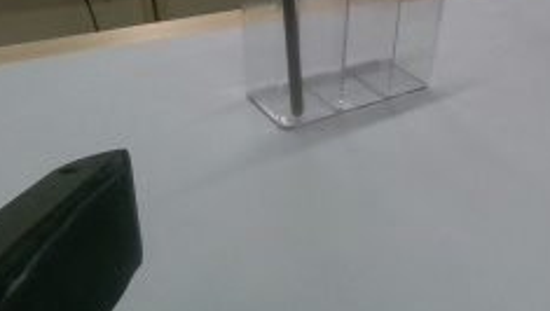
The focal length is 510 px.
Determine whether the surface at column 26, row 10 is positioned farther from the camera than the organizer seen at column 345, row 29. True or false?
true
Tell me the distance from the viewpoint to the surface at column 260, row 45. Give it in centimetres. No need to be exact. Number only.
31
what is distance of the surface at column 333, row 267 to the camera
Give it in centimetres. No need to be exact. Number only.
23
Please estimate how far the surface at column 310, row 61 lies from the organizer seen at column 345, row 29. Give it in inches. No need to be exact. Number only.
1
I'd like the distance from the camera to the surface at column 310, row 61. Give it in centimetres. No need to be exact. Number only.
30
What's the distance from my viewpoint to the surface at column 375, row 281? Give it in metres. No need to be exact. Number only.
0.22
